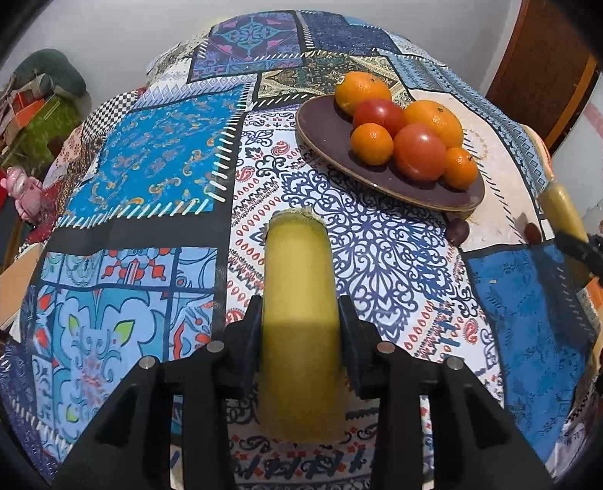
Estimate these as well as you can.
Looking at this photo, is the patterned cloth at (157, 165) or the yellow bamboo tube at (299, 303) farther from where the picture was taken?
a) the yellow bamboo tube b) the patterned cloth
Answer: b
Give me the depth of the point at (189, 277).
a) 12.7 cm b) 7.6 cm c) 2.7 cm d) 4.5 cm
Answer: a
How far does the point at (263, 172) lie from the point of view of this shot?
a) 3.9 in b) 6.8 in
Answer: b
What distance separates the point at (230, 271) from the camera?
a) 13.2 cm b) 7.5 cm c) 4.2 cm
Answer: a
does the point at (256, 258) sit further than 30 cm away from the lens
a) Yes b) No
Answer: b
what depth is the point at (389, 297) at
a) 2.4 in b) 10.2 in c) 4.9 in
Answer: c
